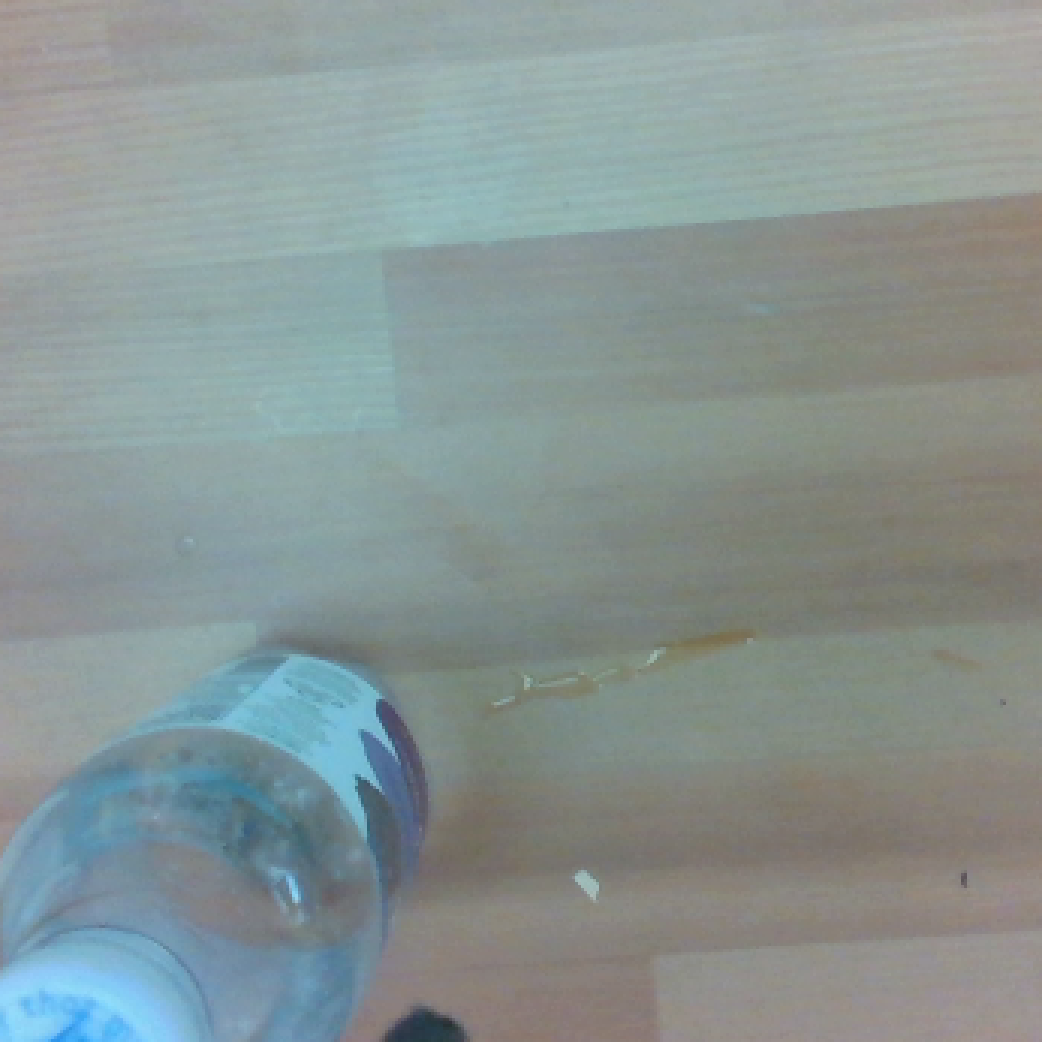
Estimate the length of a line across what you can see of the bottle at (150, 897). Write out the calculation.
Actual span ~ 6.4 cm
Opposite edges: (7, 852), (371, 969)
Span in pixels = sqrt((371 - 7)**2 + (969 - 852)**2) = 382 px
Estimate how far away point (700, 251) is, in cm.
44.0
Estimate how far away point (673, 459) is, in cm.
44.0
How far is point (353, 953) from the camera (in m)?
0.309
